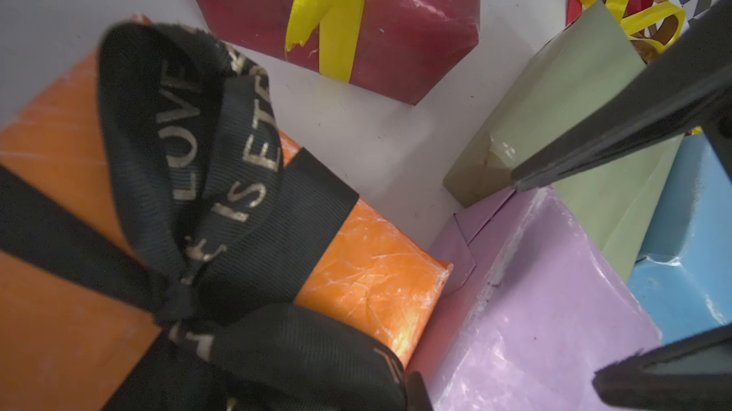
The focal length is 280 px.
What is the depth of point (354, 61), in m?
0.170
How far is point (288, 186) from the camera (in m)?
0.096
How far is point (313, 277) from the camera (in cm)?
9.7
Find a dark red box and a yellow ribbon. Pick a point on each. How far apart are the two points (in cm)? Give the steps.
Dark red box: at (399, 15), depth ~ 13.6 cm
Yellow ribbon: at (334, 15), depth ~ 14.0 cm
Difference across the image ~ 3.2 cm
Depth difference = 14.0 - 13.6 = 0.4 cm
Total distance = sqrt(difference across the image**2 + depth difference**2) = sqrt(3.2**2 + 0.4**2) = 3.2 cm
